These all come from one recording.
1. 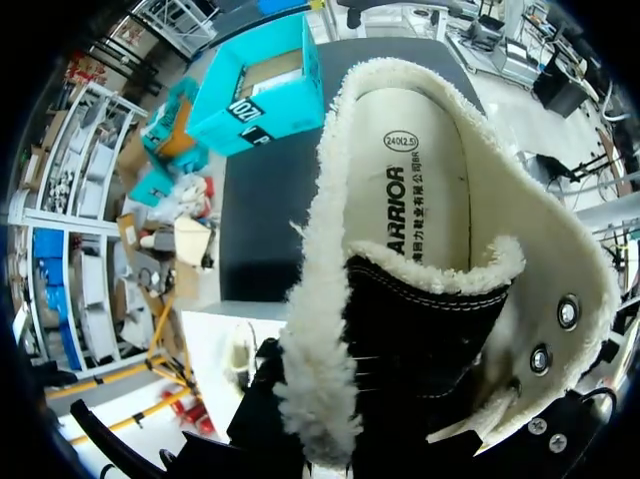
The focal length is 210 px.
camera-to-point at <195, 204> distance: 1268 mm.
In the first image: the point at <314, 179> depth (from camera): 429 mm.
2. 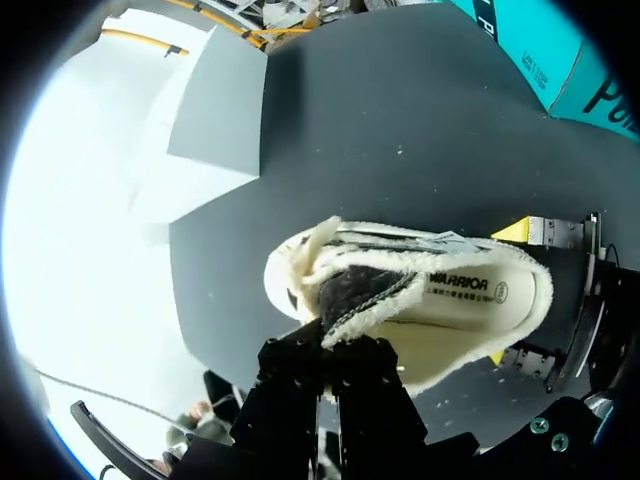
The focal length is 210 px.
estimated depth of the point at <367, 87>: 198 mm.
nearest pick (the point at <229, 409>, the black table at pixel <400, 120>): The black table at pixel <400, 120>.
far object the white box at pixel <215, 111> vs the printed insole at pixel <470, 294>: The white box.
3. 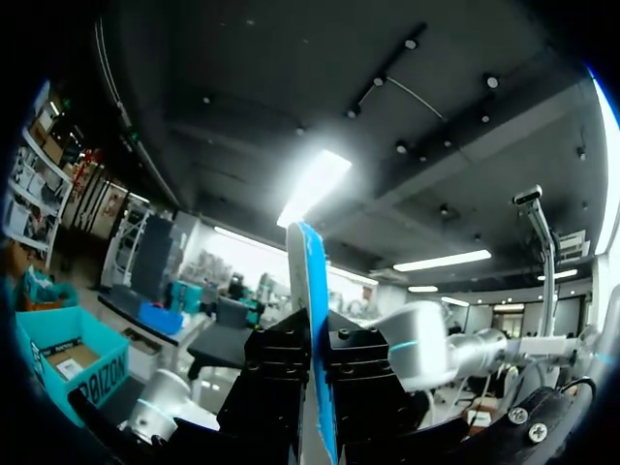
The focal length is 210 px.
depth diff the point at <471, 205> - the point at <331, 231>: -1615 mm.
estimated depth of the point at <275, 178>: 3401 mm.
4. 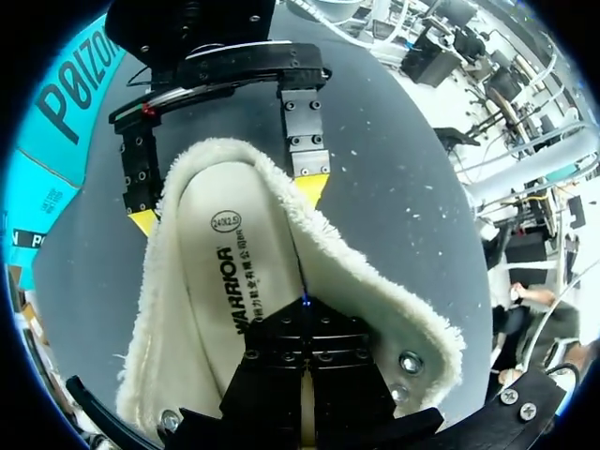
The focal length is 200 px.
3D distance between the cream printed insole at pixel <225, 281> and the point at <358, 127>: 171 mm.
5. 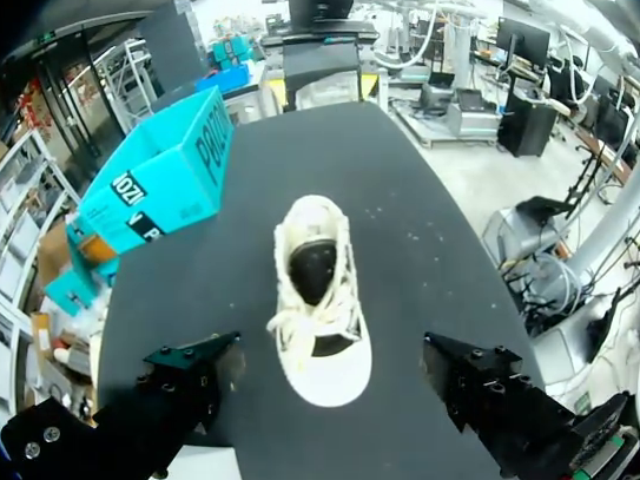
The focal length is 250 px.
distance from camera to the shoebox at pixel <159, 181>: 345 mm.
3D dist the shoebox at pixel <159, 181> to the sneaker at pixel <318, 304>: 333 mm.
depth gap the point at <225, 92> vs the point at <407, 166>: 716 mm.
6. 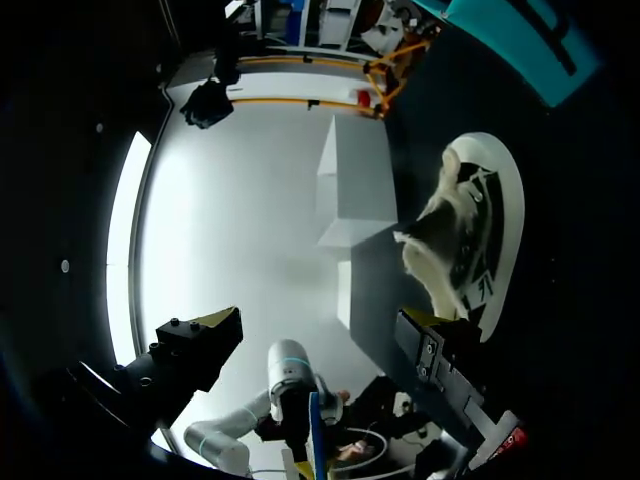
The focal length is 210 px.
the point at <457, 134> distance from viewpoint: 241 mm.
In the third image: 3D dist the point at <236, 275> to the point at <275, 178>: 2827 mm.
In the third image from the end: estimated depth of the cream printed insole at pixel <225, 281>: 97 mm.
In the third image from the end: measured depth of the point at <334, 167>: 152 mm.
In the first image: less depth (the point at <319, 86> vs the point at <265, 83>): The point at <319, 86>.
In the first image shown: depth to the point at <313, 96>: 330 mm.
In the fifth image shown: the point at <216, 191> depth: 451 mm.
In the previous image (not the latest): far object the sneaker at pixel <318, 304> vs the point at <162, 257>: The point at <162, 257>.
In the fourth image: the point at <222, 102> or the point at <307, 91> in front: The point at <307, 91>.
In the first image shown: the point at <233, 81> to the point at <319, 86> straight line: 312 mm.
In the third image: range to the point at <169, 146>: 2999 mm.
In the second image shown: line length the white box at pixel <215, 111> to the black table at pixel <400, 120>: 225 mm.
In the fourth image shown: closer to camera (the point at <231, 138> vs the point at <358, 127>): The point at <231, 138>.
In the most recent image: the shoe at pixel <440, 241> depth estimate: 160 mm.
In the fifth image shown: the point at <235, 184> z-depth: 487 mm.
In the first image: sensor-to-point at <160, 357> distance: 1329 mm.
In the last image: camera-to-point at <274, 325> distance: 1550 mm.
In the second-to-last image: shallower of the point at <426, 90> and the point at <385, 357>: The point at <385, 357>.
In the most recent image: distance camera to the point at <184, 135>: 1767 mm.
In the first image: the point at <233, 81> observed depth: 462 mm.
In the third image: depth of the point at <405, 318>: 332 mm.
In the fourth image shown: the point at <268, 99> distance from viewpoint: 153 mm.
